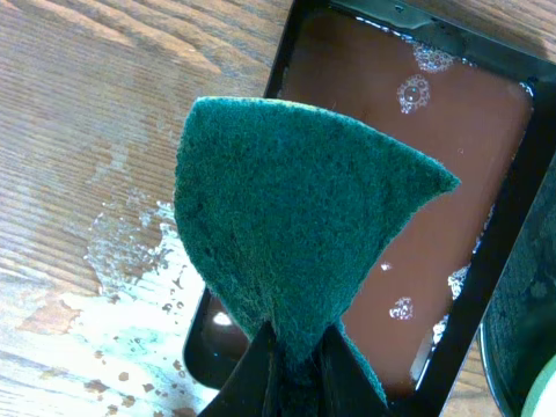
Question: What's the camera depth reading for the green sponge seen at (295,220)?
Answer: roughly 8.7 cm

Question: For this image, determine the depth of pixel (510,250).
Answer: roughly 24.3 cm

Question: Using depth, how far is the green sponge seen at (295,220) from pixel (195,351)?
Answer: roughly 21.7 cm

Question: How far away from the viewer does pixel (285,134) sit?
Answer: roughly 8.8 cm

